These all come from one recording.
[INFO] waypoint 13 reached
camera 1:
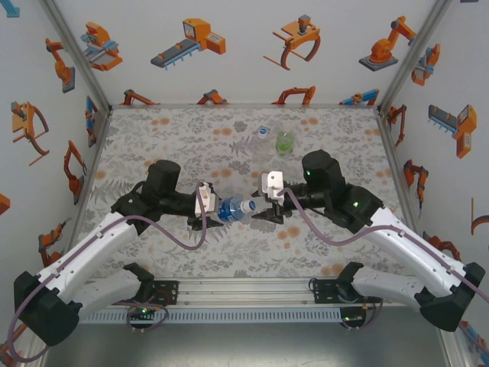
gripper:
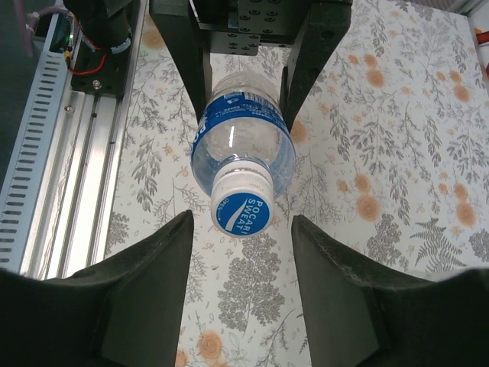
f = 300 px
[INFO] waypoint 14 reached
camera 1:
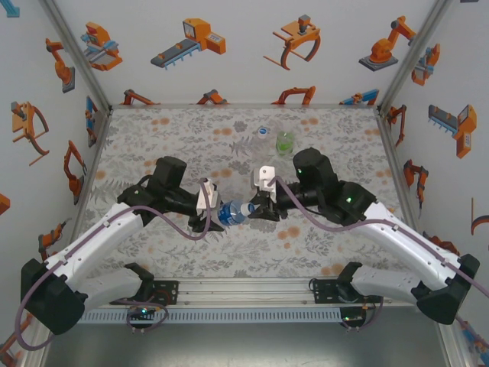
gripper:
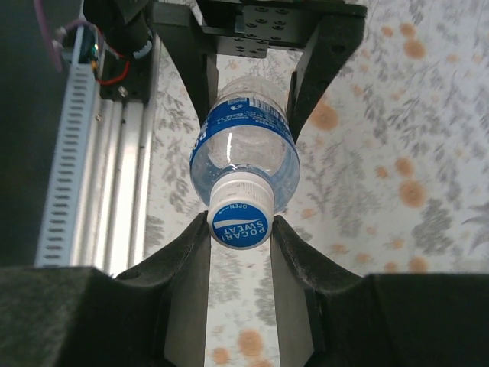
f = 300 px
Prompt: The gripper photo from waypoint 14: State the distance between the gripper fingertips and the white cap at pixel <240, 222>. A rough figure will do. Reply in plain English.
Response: 2 centimeters, roughly.

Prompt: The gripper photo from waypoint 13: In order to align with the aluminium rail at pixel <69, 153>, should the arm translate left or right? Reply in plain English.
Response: left

